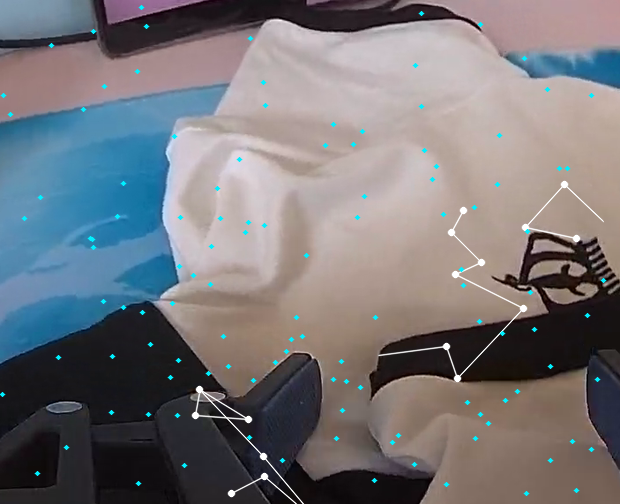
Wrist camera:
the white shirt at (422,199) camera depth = 20.3 cm
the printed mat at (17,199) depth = 22.3 cm
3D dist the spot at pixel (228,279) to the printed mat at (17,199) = 9.9 cm
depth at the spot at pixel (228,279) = 18.0 cm
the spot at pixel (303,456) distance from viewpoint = 14.8 cm
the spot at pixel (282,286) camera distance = 18.3 cm
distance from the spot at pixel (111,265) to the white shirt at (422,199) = 10.1 cm
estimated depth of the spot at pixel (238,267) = 18.4 cm
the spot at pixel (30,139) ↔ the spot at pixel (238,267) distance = 12.3 cm
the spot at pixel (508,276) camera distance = 19.3 cm
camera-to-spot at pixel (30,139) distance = 24.7 cm
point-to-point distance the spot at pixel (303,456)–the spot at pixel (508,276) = 8.6 cm
